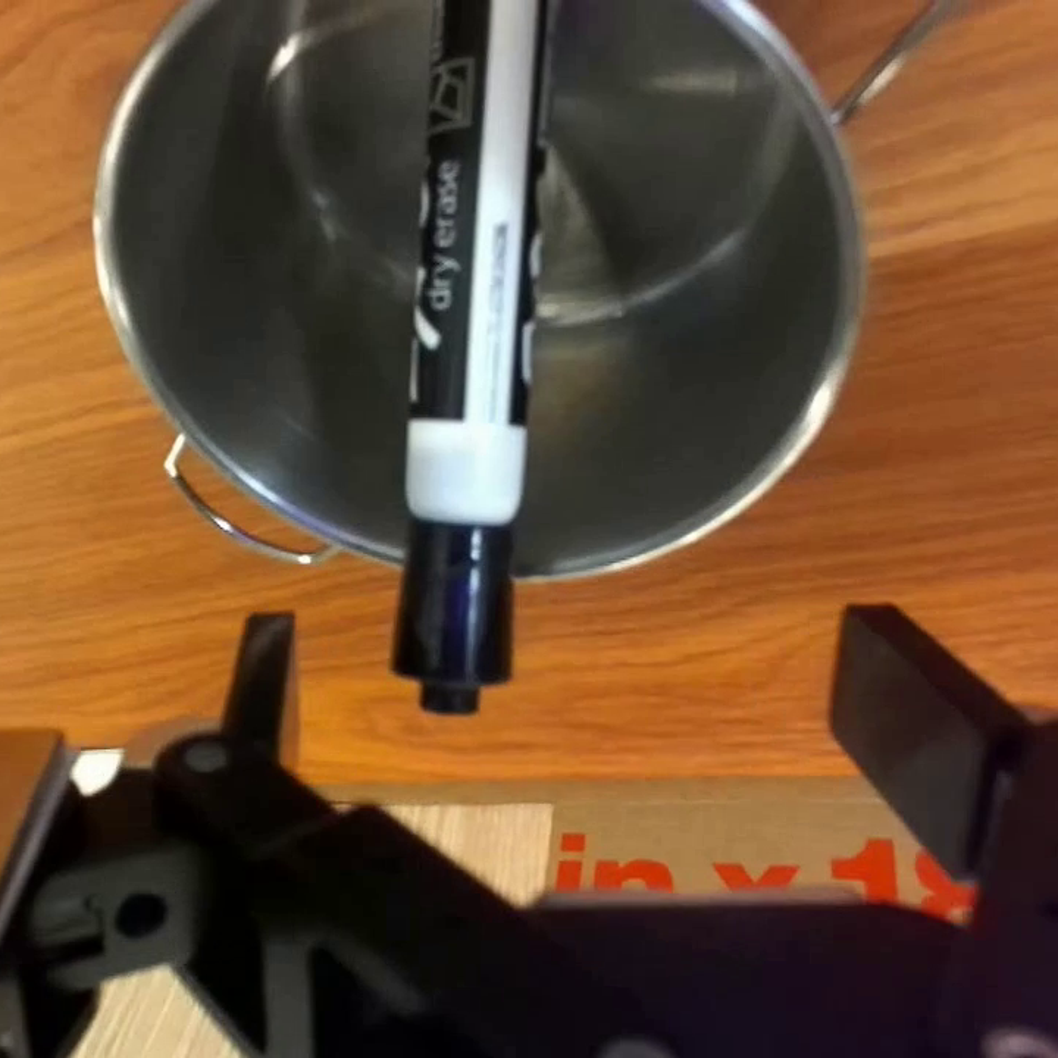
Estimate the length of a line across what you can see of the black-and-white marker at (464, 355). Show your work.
True size ≈ 1.6 cm
Endpoints: (411, 352), (530, 359)
Size in pixels = sqrt((530 - 411)^2 + (359 - 352)^2) = 119 px
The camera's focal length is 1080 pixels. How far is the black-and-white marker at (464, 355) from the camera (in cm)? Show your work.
Distance from the camera = focal length * true size / size in pixels = 1080 * 1.6 / 119 = 14.5 cm
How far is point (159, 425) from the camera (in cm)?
26.5
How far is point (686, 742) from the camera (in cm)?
29.6
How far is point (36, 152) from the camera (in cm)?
22.0
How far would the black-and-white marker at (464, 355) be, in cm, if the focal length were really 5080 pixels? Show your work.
Distance from the camera = focal length * true size / size in pixels = 5080 * 1.6 / 119 = 68.3 cm
